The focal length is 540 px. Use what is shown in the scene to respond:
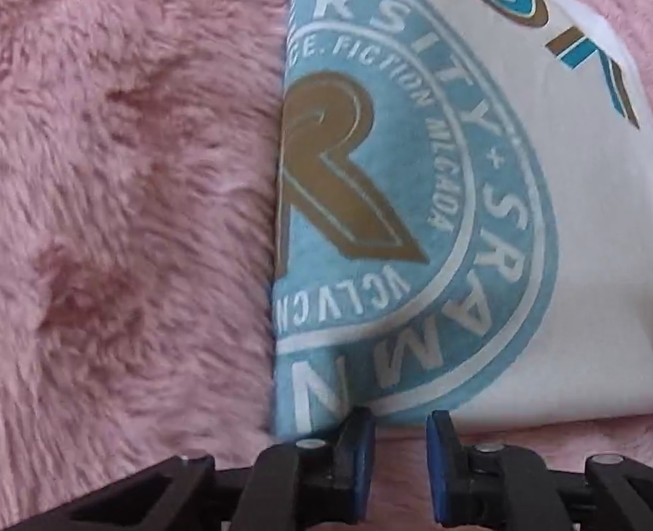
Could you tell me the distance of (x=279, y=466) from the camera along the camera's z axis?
0.089m

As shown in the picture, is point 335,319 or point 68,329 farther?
point 335,319

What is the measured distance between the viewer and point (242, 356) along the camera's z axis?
0.121m

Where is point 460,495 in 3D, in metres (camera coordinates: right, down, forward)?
(0.023, 0.041, 0.087)

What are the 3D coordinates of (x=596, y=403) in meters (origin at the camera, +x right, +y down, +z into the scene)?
(0.092, 0.048, 0.165)

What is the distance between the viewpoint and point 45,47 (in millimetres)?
133

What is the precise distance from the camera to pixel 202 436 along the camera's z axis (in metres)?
0.109

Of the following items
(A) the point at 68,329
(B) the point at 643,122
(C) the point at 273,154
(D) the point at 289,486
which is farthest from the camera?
(B) the point at 643,122

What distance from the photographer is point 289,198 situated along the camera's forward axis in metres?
0.146

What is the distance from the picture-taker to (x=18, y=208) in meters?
0.109

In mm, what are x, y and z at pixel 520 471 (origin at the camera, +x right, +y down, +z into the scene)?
(33, 36, 84)

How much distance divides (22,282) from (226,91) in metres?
0.083

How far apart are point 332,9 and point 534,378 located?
14.8cm

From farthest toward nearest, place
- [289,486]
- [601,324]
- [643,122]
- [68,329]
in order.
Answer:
[643,122]
[601,324]
[68,329]
[289,486]

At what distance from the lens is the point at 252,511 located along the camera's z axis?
74 millimetres

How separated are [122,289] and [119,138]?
0.130 feet

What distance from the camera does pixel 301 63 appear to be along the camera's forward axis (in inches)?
6.69

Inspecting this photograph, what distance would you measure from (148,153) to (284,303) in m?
0.052

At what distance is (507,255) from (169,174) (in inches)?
4.24

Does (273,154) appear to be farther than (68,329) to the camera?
Yes

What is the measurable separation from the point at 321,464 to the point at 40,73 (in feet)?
0.405

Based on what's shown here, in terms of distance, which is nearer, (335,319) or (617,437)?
(335,319)

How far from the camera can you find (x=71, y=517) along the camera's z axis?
7.0 cm
